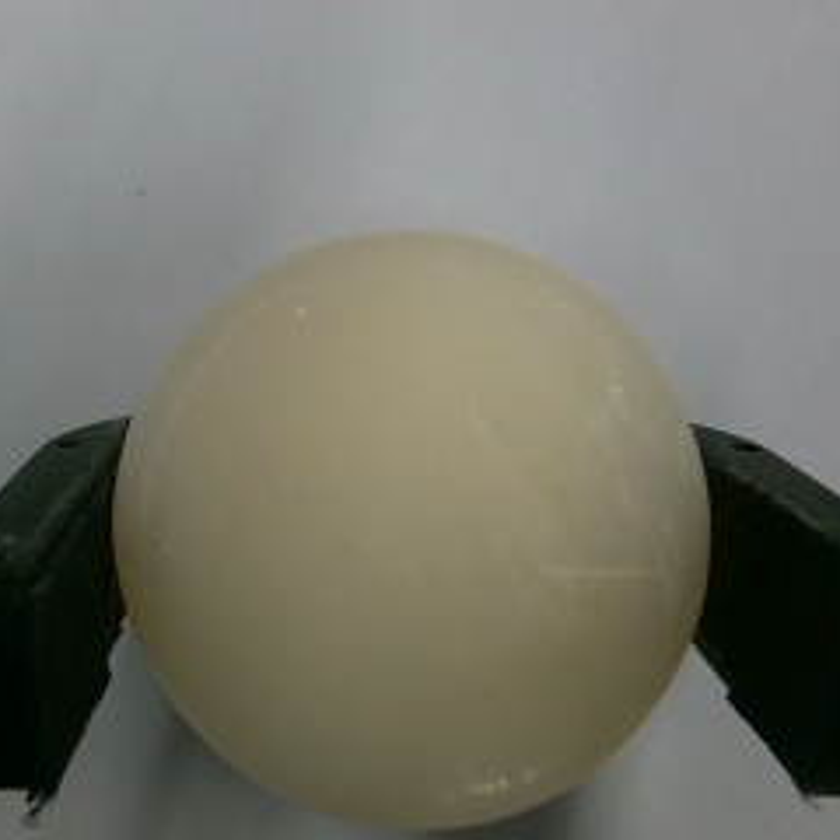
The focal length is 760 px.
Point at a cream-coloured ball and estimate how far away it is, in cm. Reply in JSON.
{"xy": [414, 512], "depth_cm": 7.2}
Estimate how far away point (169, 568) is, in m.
0.08
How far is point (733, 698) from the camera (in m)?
0.08
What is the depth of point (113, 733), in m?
0.11
